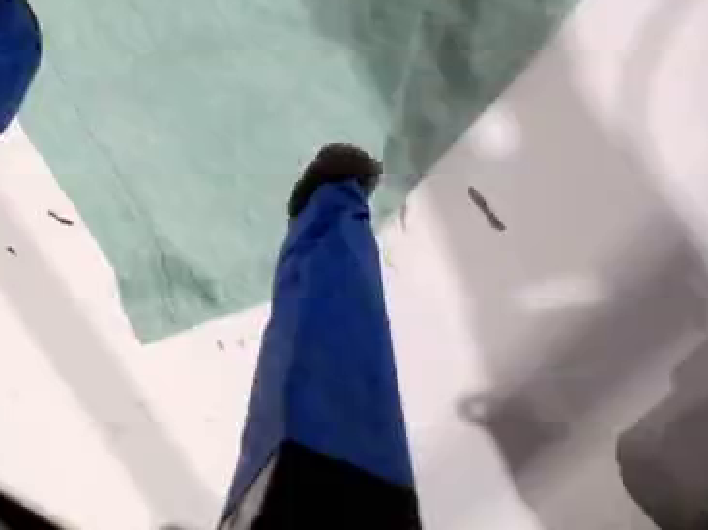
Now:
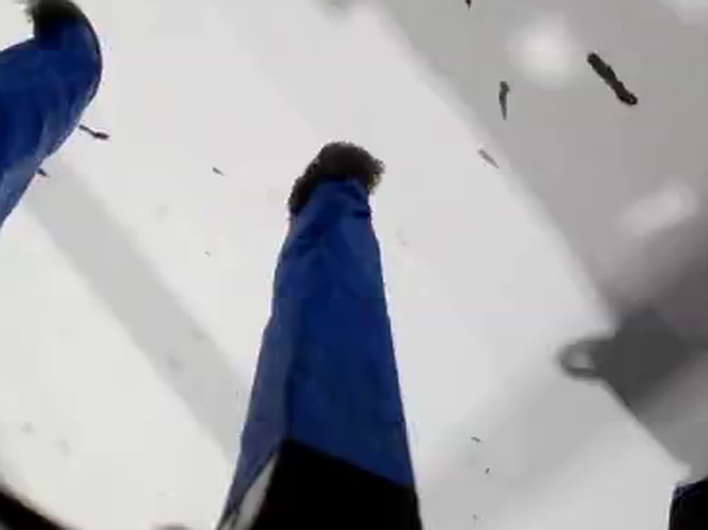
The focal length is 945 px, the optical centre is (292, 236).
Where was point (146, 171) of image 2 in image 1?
[98, 248]
